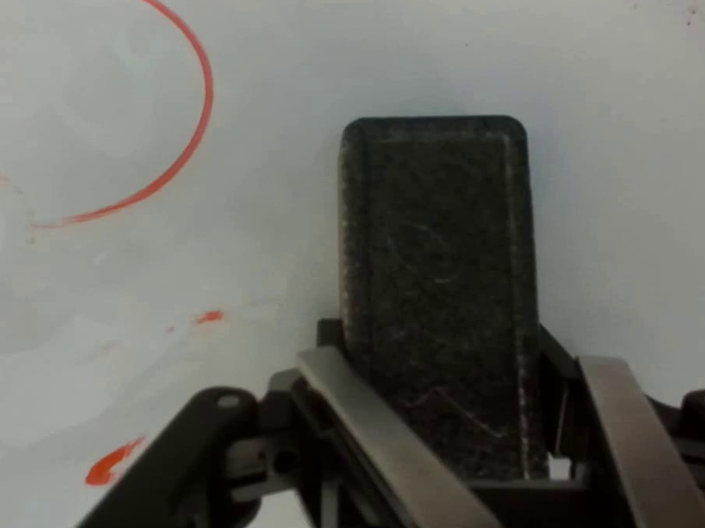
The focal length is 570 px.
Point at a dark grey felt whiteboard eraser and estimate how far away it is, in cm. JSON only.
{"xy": [439, 307], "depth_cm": 13.8}
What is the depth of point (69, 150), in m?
0.180
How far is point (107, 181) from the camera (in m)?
0.179
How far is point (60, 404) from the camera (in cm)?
17.0
